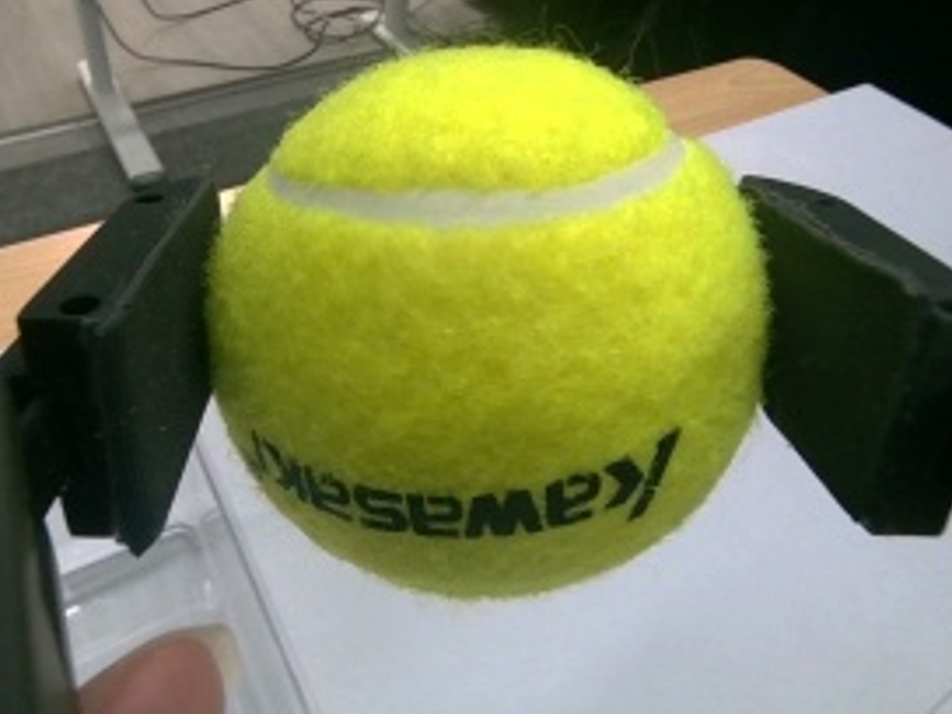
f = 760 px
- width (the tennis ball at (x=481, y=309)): 7.0 cm
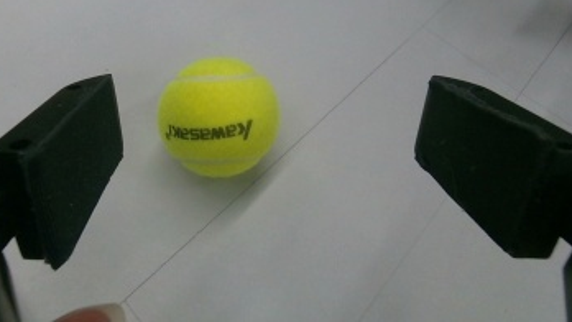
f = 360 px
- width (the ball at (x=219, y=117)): 6.0 cm
